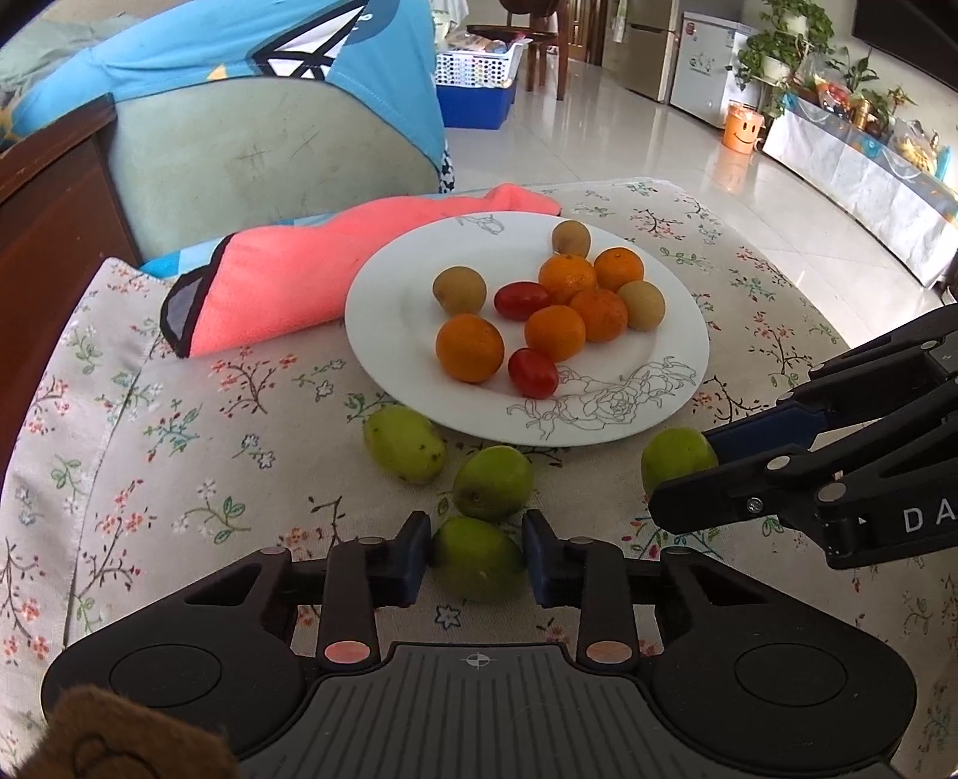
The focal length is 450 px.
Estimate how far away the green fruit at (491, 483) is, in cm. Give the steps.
True span ≈ 2.9 cm
Edge pixels: (454, 483), (532, 483)
Span in pixels = 532 - 454 = 78 px
Depth = focal length · true span / span in pixels = 450 · 2.9 / 78 = 16.7 cm
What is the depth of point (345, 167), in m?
0.346
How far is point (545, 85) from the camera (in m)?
2.047
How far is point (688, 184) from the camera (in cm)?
131.1
